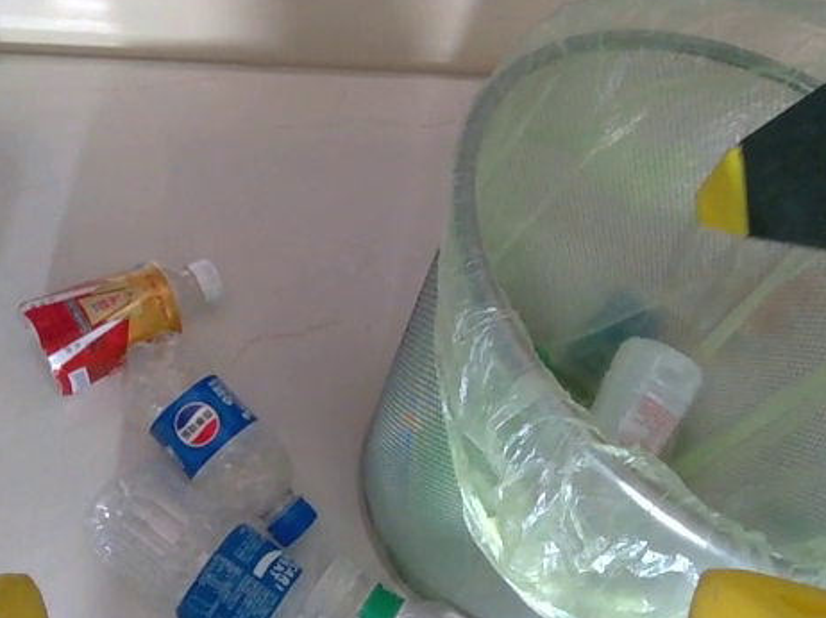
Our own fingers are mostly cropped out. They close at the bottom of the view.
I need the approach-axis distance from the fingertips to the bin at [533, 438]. 4.5 inches.
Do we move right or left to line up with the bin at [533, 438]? Right.
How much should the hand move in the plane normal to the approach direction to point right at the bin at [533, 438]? 2.1 inches to the right / 1.9 inches down.
